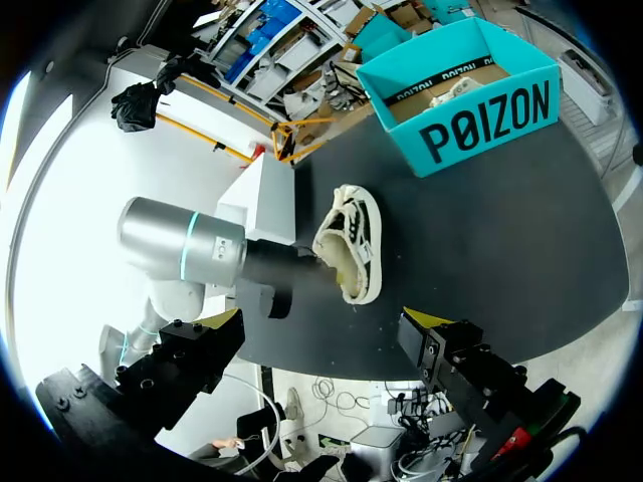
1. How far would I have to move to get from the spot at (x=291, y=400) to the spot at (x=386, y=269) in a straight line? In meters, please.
1.665 meters
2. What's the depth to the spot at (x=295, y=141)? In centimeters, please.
222.0 centimeters
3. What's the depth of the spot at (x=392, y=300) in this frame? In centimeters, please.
37.7 centimeters
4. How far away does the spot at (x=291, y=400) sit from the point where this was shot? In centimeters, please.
138.8 centimeters
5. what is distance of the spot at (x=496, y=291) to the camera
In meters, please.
0.249 meters
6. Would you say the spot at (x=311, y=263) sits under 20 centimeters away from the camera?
no
